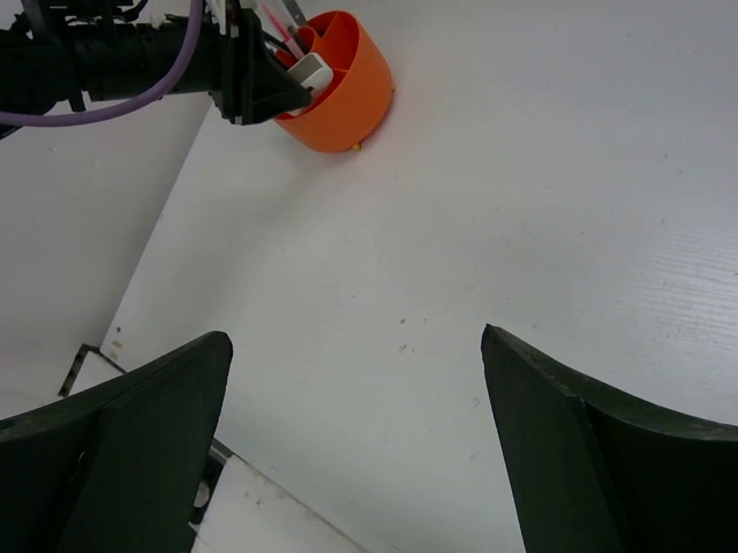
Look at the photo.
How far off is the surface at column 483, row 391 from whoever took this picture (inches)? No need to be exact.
16in
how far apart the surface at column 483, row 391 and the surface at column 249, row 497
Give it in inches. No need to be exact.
11in
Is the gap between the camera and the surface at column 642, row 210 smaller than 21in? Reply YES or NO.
YES
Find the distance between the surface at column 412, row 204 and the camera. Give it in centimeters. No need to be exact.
50cm
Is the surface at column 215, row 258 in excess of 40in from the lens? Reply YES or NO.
NO
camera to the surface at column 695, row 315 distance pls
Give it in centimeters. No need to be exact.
33cm
